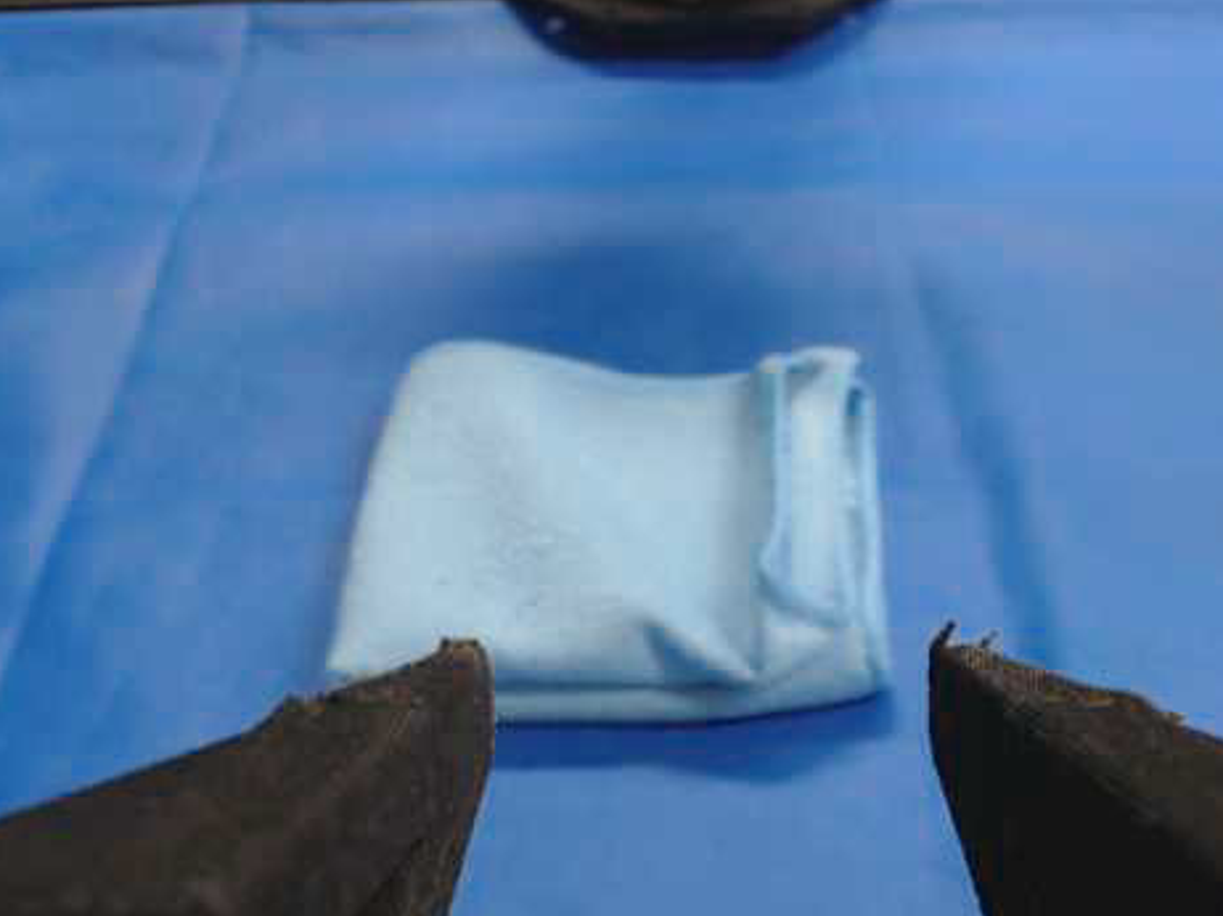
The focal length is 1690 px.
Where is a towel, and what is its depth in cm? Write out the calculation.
Location: (655, 546)
Edge pixels: (355, 528), (879, 536)
Size in pixels = sqrt((879 - 355)**2 + (536 - 528)**2) = 524 px
Real size ~ 14.5 cm
Distance from the camera = focal length * real size / size in pixels = 1690 * 14.5 / 524 = 46.8 cm
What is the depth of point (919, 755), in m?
0.424
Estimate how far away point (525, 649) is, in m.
0.426
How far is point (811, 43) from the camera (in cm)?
72.6
